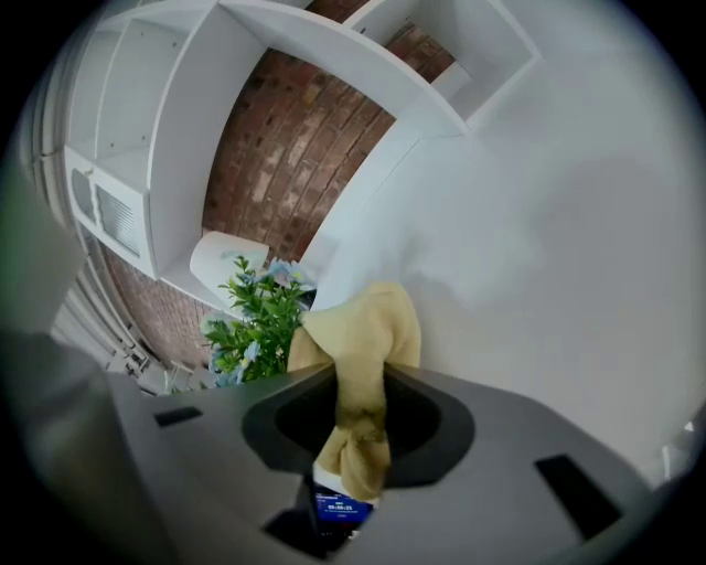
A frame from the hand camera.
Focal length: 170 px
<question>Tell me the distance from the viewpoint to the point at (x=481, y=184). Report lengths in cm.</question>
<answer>15</answer>
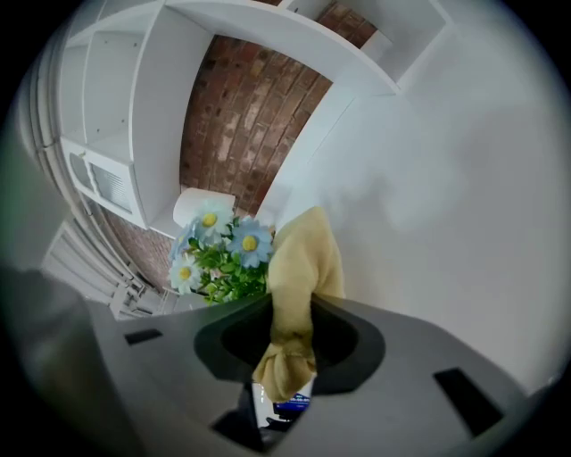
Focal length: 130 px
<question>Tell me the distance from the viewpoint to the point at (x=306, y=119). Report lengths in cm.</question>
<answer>43</answer>
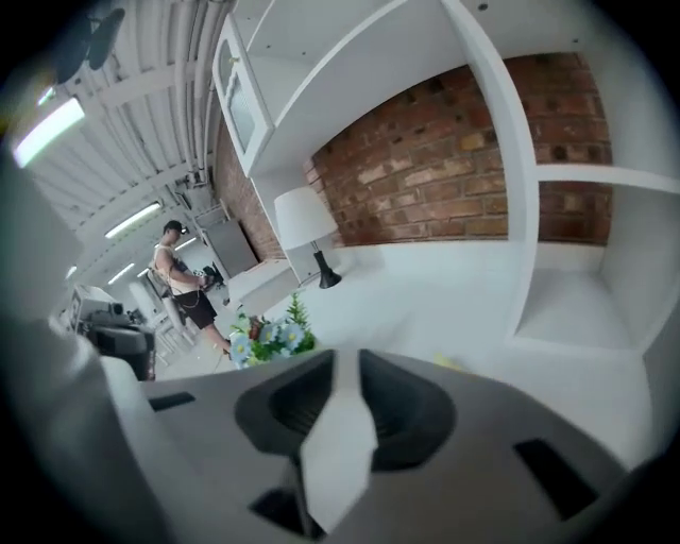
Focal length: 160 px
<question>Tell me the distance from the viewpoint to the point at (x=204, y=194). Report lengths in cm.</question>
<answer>261</answer>
